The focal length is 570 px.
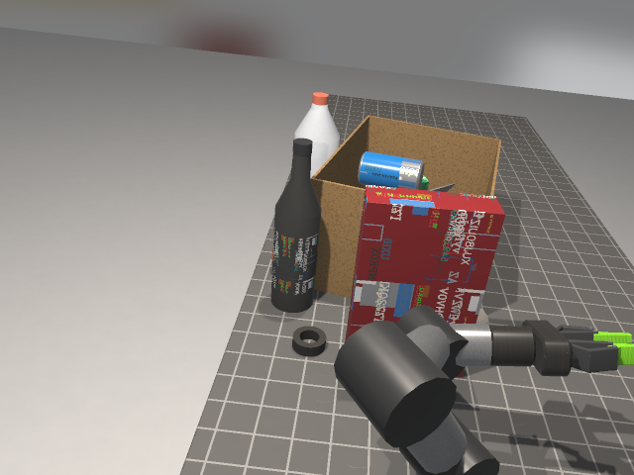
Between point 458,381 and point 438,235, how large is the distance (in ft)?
0.857

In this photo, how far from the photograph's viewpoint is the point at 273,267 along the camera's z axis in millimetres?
976

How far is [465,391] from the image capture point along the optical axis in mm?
859

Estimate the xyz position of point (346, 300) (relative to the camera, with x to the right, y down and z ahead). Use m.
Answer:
(0.053, 0.115, 1.040)

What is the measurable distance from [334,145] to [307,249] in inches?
10.12

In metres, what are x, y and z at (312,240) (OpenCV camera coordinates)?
(-0.007, 0.006, 0.937)

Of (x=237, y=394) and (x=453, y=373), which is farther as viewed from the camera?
(x=237, y=394)

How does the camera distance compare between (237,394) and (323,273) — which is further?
(323,273)

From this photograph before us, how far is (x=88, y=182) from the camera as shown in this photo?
2775mm

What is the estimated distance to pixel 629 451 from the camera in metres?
0.778

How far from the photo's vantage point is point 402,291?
2.647 feet

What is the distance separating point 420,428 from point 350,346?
83 millimetres

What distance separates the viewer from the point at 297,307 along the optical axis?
3.255 ft

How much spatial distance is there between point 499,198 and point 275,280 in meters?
0.772

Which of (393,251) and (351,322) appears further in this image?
(351,322)

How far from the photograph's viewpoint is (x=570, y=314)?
1.055 metres

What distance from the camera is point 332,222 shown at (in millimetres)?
984
